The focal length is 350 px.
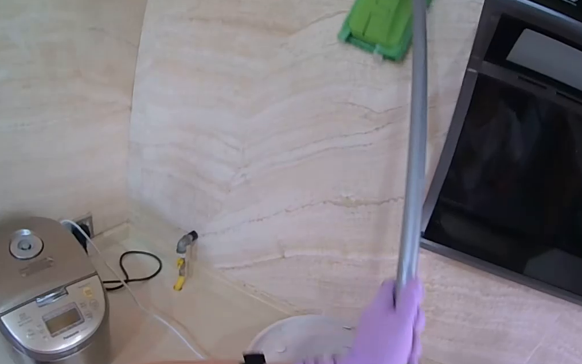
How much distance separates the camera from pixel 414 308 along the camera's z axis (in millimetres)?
304

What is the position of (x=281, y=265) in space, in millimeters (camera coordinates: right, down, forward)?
(-25, 207, 858)

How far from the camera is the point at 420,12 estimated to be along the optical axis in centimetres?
45.4

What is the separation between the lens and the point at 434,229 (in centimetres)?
121.0

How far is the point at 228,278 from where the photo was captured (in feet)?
3.121

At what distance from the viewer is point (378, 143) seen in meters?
0.688

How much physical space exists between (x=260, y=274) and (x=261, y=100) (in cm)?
44.4

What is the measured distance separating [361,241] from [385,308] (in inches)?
17.52

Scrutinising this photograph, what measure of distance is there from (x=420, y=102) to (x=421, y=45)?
0.096 m

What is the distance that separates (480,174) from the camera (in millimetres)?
1107

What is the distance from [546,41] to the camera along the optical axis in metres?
0.346

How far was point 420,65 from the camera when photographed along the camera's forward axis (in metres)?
0.422

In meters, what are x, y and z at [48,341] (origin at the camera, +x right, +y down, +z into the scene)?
(-0.430, 0.267, 0.460)

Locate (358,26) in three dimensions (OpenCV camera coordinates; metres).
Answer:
(0.124, -0.298, 0.620)

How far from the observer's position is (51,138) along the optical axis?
0.755 metres
